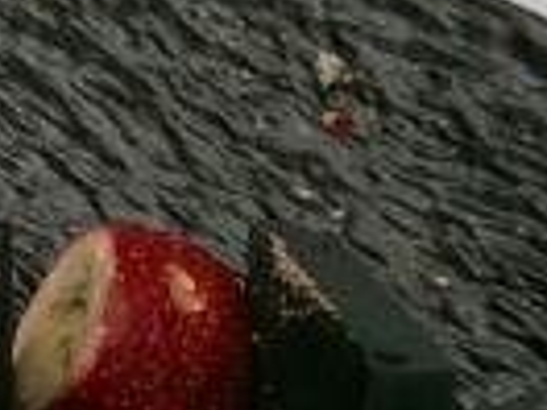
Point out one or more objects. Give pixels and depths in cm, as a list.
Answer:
- plate (536, 229): 12.4 cm

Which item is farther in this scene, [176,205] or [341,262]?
[176,205]

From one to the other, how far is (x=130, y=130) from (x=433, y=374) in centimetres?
9.1

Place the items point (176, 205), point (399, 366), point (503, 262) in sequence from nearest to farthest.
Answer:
point (399, 366) < point (503, 262) < point (176, 205)

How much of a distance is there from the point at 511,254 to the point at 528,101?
0.87 inches

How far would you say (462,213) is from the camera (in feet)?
0.422

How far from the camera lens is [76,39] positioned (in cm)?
16.2

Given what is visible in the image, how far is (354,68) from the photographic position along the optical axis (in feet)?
0.474

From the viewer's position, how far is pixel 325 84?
0.145 metres

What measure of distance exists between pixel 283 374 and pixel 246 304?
12mm

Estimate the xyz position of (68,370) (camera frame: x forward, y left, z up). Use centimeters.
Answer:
(8.8, 2.0, -1.7)

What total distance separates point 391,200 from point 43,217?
0.187 feet

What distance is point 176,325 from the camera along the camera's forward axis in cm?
9.1

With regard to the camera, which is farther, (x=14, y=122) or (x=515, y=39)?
(x=14, y=122)

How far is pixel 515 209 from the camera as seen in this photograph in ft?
0.414

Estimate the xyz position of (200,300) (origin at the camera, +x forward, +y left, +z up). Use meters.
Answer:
(0.094, 0.008, -0.010)

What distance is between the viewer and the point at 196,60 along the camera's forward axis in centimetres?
15.5

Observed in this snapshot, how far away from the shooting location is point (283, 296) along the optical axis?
91 mm
